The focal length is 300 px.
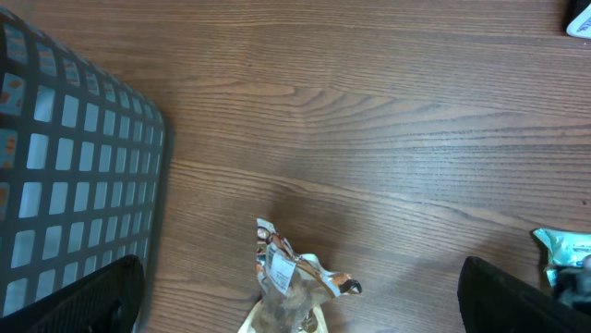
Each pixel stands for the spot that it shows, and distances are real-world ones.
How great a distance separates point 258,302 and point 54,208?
257 millimetres

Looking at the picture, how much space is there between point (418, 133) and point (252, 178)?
22.3cm

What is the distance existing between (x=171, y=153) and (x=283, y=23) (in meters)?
0.24

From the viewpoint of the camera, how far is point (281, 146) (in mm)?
404

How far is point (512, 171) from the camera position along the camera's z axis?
35.0cm

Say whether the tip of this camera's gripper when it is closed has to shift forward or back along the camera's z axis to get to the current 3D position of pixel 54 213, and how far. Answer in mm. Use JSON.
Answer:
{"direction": "forward", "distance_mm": 146}

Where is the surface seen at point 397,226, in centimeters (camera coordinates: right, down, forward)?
(12.4, 7.2, 37.1)

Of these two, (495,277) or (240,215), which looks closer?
(495,277)

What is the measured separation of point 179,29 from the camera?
446mm

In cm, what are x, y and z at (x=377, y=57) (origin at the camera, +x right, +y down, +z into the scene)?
(10.4, -14.3, 38.8)

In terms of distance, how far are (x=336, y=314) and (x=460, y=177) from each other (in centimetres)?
22.8

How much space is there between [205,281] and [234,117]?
0.23 metres

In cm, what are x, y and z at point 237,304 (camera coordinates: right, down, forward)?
(-8.0, 18.4, 40.2)

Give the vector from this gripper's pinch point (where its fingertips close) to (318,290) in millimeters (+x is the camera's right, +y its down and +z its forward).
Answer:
(22, 92, 211)

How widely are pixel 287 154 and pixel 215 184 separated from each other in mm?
111

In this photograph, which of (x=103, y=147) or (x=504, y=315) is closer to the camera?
(x=504, y=315)

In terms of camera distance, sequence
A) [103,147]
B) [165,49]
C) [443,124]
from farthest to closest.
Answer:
[165,49] → [443,124] → [103,147]

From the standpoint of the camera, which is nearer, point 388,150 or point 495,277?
point 495,277

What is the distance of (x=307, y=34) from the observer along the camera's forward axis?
1.338 ft

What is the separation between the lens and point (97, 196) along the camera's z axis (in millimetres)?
282

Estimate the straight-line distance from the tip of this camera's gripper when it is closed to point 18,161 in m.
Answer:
0.23

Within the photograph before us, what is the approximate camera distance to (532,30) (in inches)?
14.02

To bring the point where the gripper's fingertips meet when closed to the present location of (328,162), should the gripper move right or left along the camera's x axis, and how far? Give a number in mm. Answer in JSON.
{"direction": "right", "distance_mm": 41}

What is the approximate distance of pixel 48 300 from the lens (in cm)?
6.5

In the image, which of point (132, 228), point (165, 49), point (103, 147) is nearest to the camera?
point (103, 147)

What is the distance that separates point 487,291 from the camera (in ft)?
0.25

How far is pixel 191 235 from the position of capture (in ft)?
1.38
